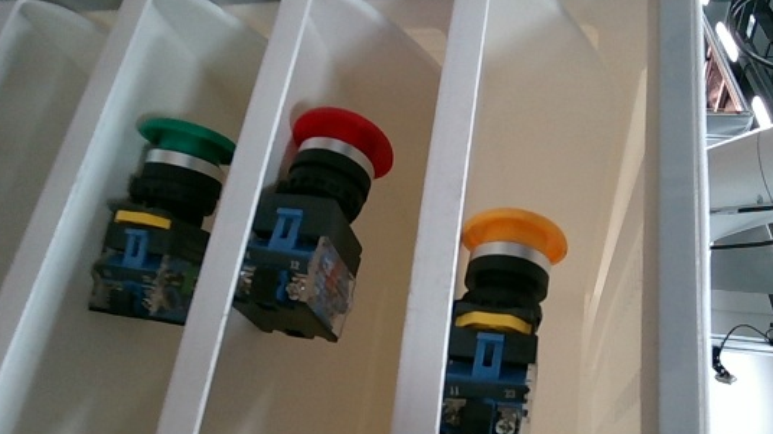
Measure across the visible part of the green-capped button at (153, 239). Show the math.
Real span ≈ 7.5 cm
Opposite edges: (132, 316), (187, 122)
Apparent span = √((187 - 132)² + (316 - 122)²) = 202 px
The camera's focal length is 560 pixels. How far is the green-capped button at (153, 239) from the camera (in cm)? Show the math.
Distance from the camera = focal length × real span / apparent span = 560 × 7.5 / 202 = 20.8 cm
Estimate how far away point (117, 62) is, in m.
0.20
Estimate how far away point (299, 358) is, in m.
0.20
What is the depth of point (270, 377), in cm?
19.0
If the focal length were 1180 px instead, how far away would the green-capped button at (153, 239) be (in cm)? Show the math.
Distance from the camera = focal length × real span / apparent span = 1180 × 7.5 / 202 = 43.8 cm
